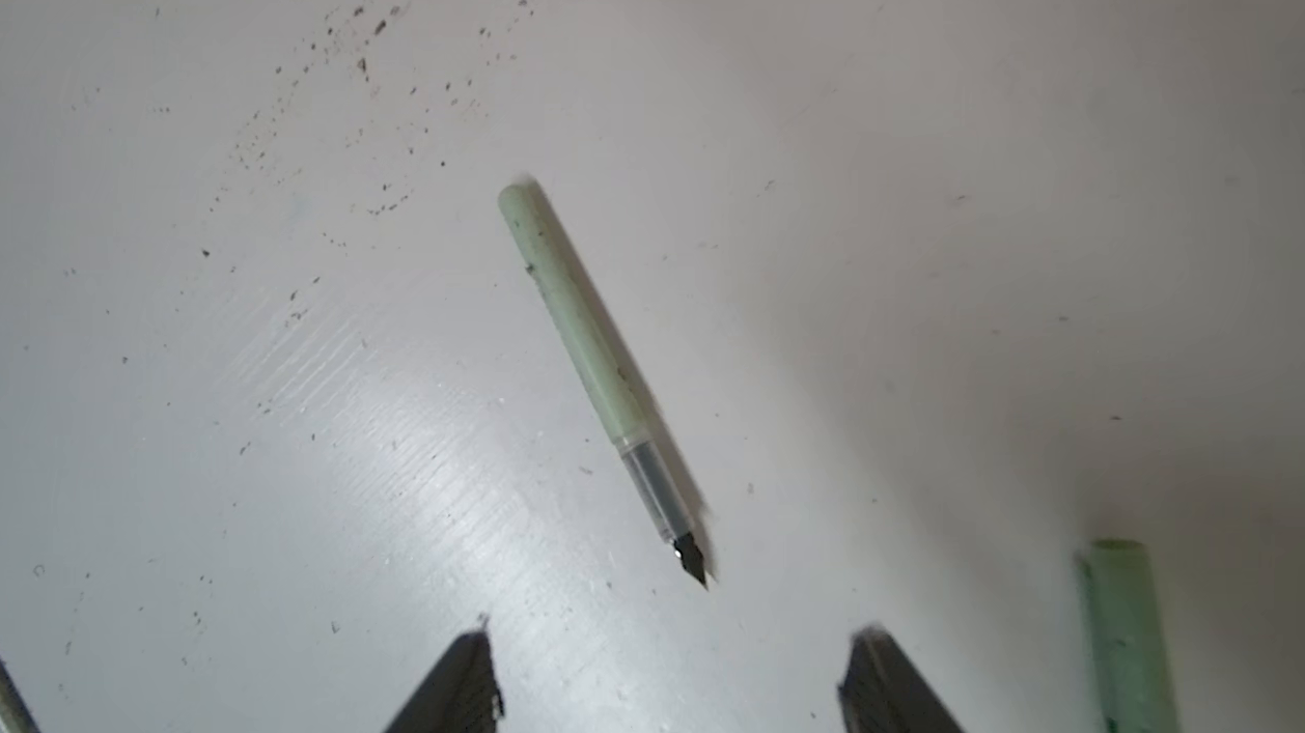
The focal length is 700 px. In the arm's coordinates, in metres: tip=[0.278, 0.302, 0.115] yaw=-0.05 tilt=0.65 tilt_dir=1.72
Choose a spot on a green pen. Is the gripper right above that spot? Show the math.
Green pen: at (604, 363)
Going straight down, the gripper lands at: (716, 531)
Error right in the picture ~ -0.032 m
Error up in the picture ~ 0.044 m
Picture right, in the arm's axes = (cos(yaw), sin(yaw)) = (cos(-0.05), sin(-0.05)) = (0.999, -0.050)
Picture up, in the arm's axes = (-sin(yaw), cos(yaw)) = (0.050, 0.999)
Move = error right * picture right + error up * picture up = -0.032 * (0.999, -0.050) + 0.044 * (0.050, 0.999) = (-0.030, 0.046) m
Target = tip + move = (0.278, 0.302) + (-0.030, 0.046) = (0.248, 0.348) m
Distance to move = sqrt((-0.030)**2 + 0.046**2) = 0.055 m
Lined up (within 0.02 m)? 0.055 >= 0.02, so no
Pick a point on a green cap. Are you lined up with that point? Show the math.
Green cap: at (1135, 674)
Going straight down, the gripper lands at: (716, 531)
Error right in the picture ~ 0.101 m
Error up in the picture ~ -0.027 m
Picture right, in the arm's axes = (cos(yaw), sin(yaw)) = (cos(-0.05), sin(-0.05)) = (0.999, -0.050)
Picture up, in the arm's axes = (-sin(yaw), cos(yaw)) = (0.050, 0.999)
Move = error right * picture right + error up * picture up = 0.101 * (0.999, -0.050) + (-0.027) * (0.050, 0.999) = (0.100, -0.032) m
Target = tip + move = (0.278, 0.302) + (0.100, -0.032) = (0.378, 0.270) m
Distance to move = sqrt(0.100**2 + (-0.032)**2) = 0.105 m
Lined up (within 0.02 m)? 0.105 >= 0.02, so no
